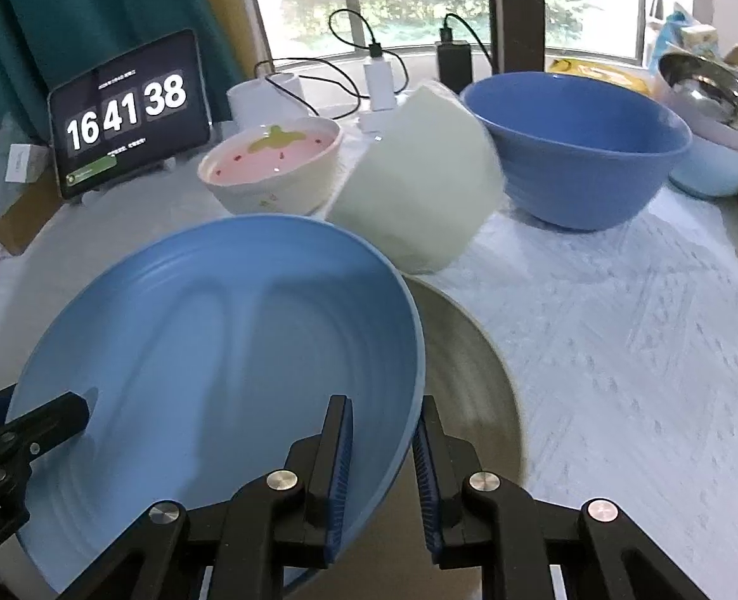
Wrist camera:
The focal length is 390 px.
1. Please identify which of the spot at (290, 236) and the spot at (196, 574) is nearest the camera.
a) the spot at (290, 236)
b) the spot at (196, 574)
b
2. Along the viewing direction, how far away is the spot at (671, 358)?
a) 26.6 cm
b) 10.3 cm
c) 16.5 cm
c
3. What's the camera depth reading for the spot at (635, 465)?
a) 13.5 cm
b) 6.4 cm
a
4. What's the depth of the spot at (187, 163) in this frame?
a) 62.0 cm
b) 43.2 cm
b
